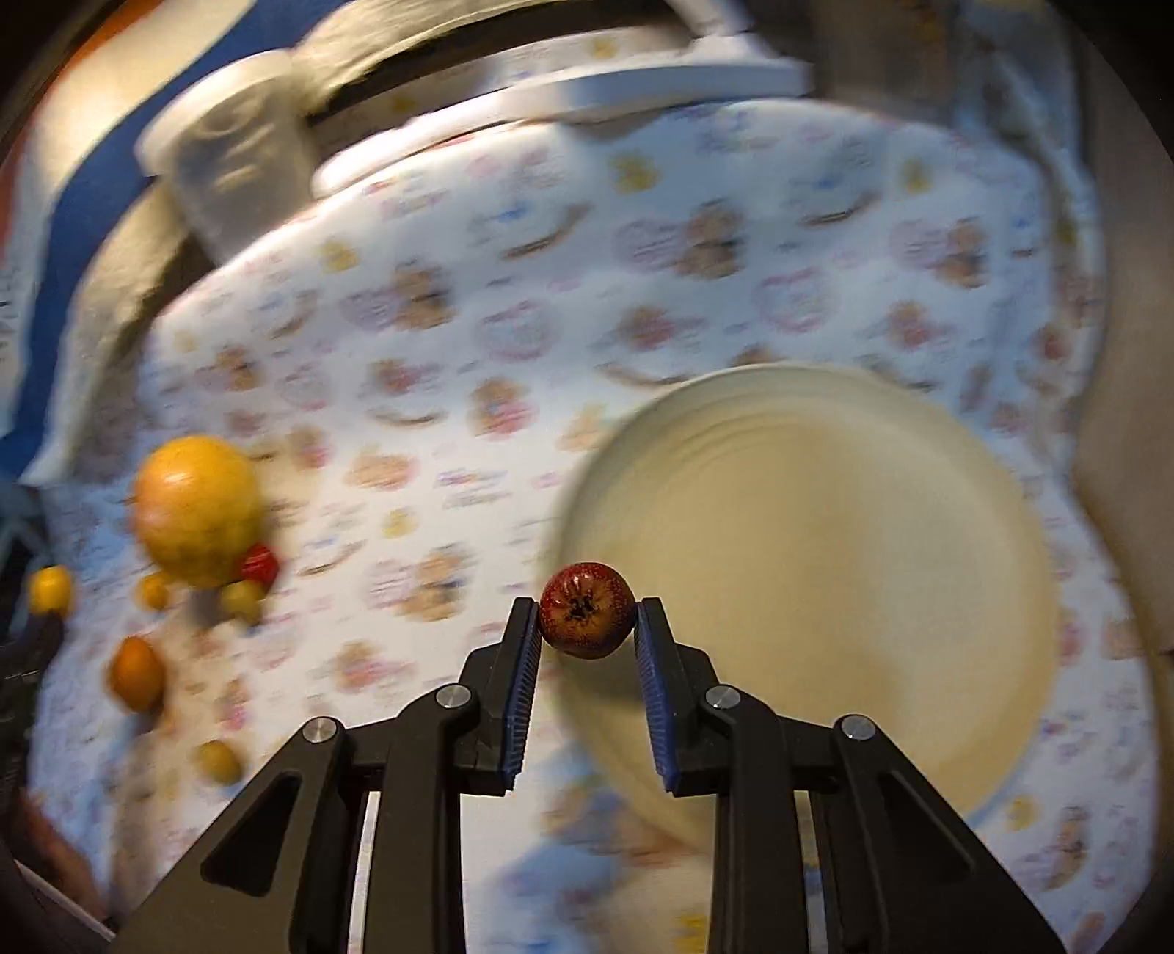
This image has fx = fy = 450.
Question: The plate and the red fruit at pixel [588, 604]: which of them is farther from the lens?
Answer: the plate

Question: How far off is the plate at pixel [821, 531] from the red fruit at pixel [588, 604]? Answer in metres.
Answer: 0.102m

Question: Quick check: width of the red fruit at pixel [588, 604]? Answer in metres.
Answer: 0.025m

